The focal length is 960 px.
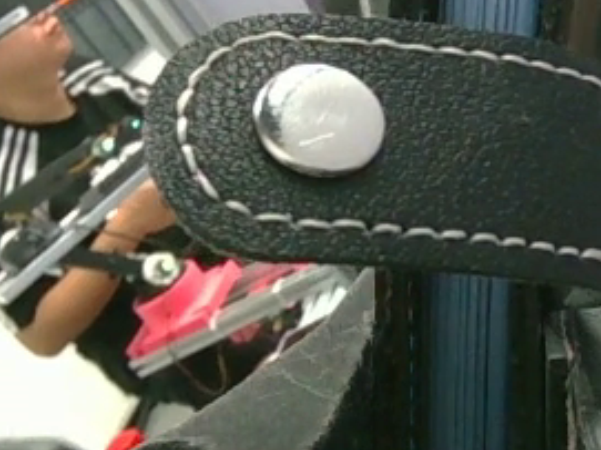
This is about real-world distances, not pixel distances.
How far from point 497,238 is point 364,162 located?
17 millimetres

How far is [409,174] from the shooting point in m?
0.104

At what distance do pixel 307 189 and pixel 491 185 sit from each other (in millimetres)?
20

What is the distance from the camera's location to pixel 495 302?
4.65 inches

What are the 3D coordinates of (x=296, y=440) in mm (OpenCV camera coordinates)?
(0, 18, 84)

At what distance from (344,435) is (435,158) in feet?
0.102

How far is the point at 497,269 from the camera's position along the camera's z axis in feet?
0.342

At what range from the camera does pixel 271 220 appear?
103 mm

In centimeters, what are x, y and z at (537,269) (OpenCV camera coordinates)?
(2.6, 0.5, 10.4)

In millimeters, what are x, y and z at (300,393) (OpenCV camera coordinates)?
(0, 16, 97)

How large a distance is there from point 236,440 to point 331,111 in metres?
0.035

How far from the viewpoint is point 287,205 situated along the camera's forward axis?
0.103 metres

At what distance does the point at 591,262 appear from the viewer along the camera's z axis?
0.346 ft

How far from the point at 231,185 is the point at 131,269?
1.461 m

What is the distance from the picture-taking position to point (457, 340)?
119mm

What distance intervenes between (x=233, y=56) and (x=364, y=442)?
43 millimetres

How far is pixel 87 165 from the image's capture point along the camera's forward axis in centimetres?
144.3

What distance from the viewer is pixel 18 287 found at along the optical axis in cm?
106.1
